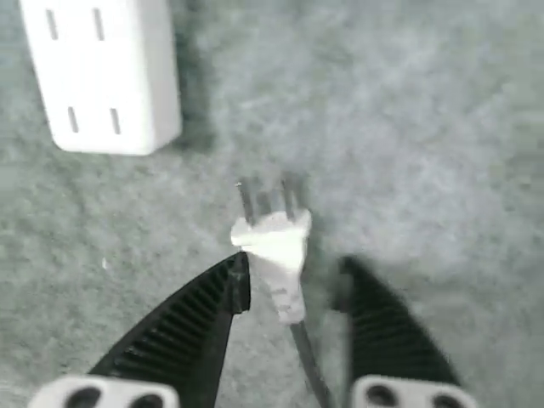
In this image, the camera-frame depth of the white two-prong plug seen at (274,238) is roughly 13cm.
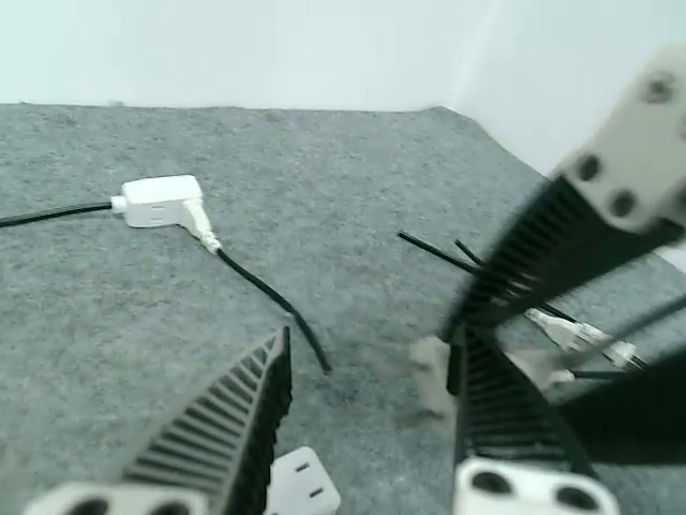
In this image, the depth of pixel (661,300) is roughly 38cm.
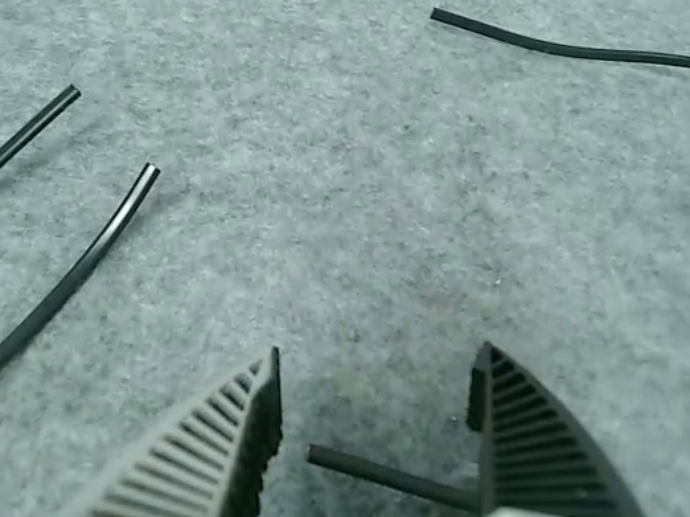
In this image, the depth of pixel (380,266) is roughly 17cm.
